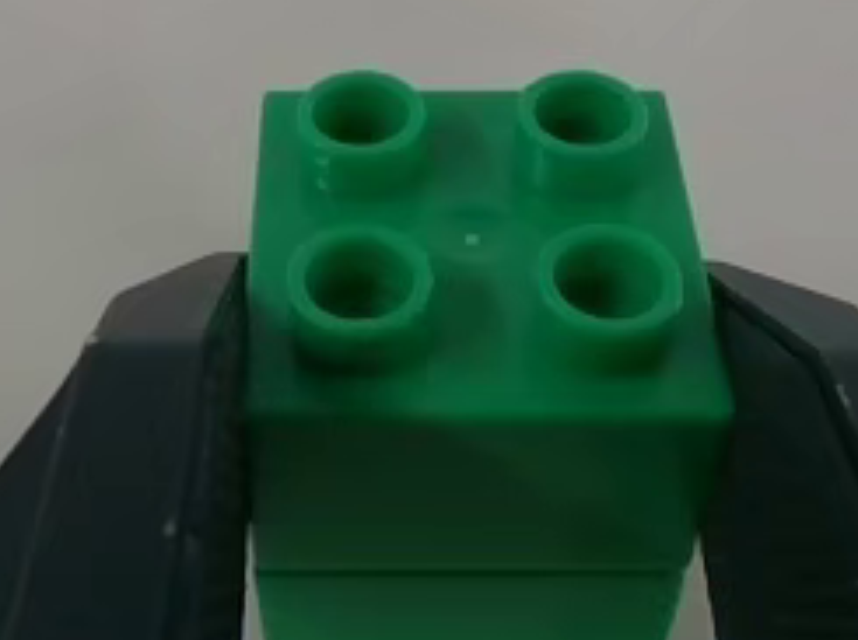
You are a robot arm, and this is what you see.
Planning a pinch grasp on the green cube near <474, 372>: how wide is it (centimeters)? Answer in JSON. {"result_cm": 3.0}
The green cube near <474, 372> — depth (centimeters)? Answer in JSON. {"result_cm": 8.7}
